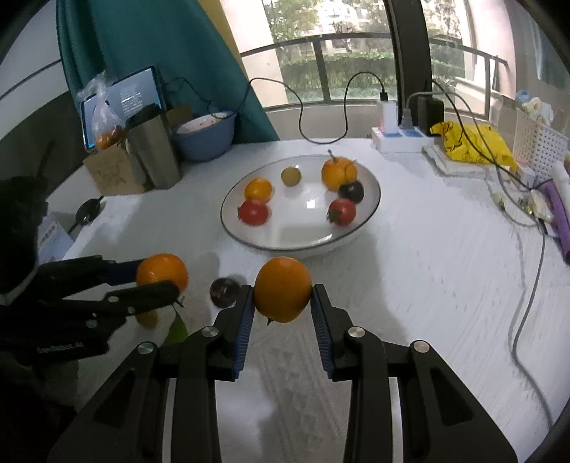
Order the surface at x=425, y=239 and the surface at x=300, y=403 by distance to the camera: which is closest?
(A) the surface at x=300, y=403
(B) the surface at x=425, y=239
A
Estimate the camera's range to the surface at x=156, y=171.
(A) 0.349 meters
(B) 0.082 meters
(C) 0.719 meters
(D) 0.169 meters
A
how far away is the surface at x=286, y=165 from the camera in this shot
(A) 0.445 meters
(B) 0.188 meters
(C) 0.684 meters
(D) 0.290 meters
D
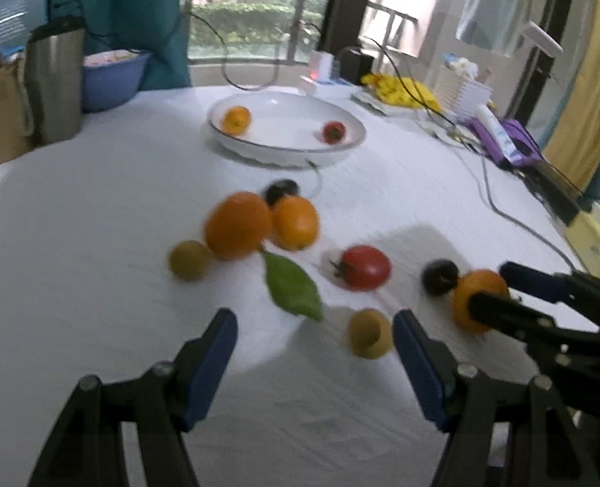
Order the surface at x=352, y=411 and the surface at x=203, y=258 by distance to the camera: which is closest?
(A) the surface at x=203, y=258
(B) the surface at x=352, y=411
B
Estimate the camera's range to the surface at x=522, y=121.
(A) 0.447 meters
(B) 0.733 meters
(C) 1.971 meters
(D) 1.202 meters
B
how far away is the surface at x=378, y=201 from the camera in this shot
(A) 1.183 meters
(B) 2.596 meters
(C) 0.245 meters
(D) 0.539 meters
C
